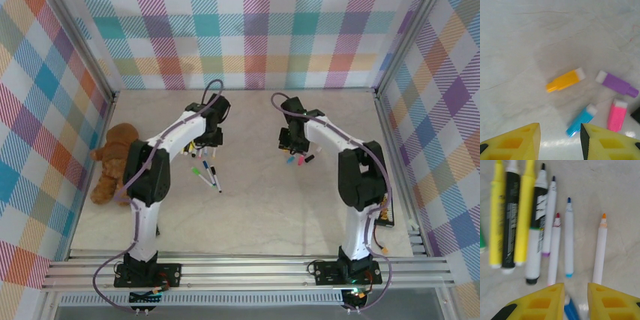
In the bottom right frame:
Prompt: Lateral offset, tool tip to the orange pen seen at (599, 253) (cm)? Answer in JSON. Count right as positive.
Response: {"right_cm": 2.6}

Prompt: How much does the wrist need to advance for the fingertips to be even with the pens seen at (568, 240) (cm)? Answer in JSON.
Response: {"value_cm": 6.3}

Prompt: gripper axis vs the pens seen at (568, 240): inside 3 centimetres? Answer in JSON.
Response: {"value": true}

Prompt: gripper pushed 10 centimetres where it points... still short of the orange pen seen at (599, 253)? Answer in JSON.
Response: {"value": false}

